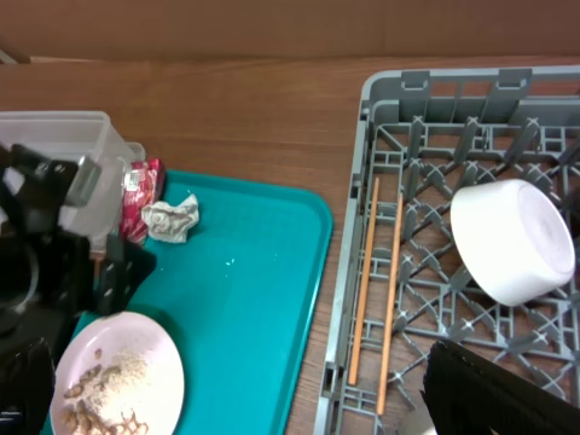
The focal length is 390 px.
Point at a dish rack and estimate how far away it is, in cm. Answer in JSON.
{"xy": [483, 83], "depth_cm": 44.0}
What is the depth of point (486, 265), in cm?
33.2
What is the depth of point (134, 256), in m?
0.36
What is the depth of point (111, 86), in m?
0.74
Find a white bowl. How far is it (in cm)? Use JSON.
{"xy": [514, 242], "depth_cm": 32.4}
